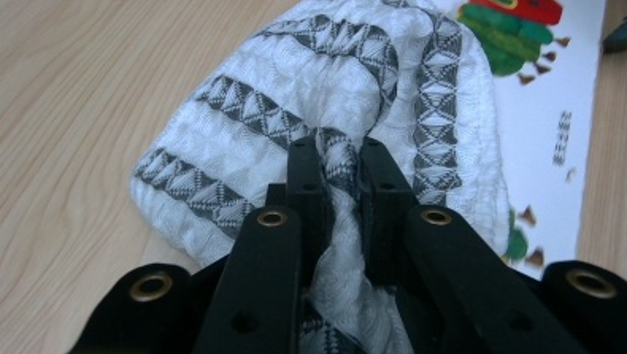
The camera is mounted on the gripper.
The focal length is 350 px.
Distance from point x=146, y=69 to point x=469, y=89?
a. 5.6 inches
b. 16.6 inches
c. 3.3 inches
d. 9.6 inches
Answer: a. 5.6 inches
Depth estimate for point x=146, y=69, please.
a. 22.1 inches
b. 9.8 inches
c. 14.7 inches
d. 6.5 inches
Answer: d. 6.5 inches
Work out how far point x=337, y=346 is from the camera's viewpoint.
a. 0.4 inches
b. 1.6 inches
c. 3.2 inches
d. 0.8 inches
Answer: c. 3.2 inches
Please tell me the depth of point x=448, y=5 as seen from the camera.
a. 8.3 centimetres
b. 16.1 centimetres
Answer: b. 16.1 centimetres
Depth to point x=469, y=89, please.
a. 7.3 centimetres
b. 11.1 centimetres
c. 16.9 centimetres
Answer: b. 11.1 centimetres
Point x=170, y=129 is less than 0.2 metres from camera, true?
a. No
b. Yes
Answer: b. Yes
